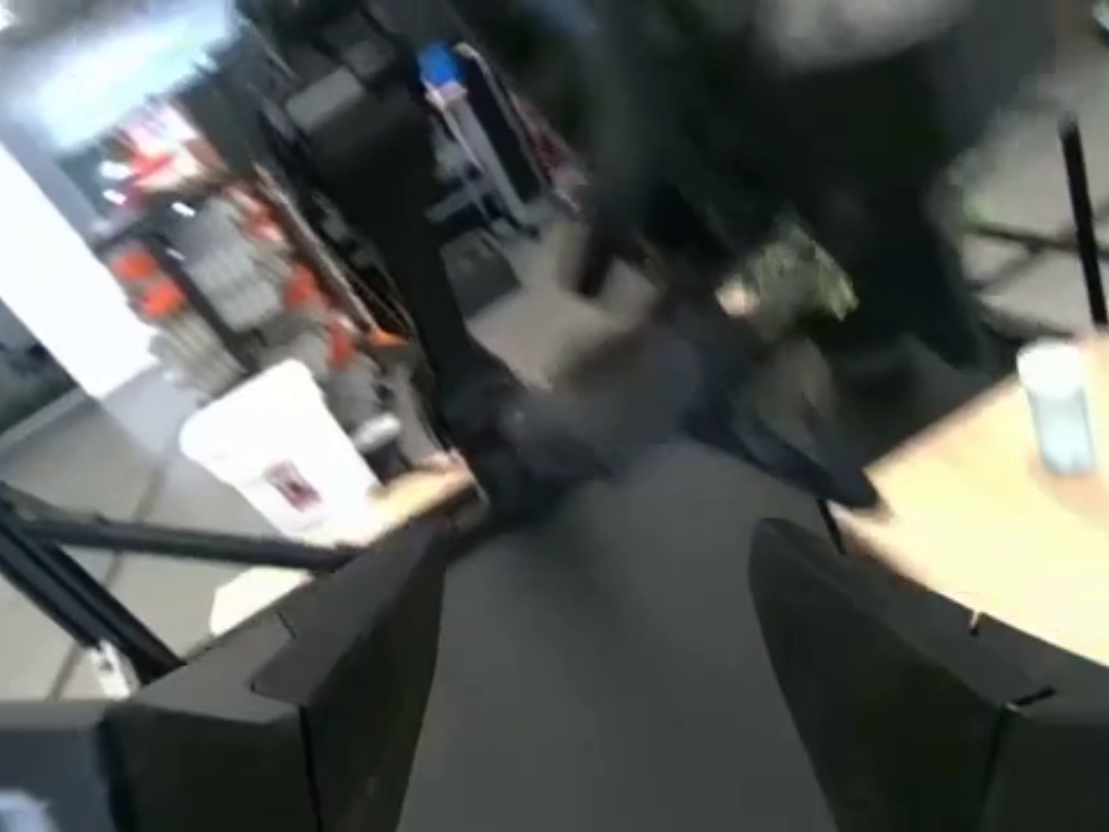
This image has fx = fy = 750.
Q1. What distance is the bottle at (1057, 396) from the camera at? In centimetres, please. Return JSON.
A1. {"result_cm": 36.6}

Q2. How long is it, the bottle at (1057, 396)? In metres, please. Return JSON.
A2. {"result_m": 0.070}

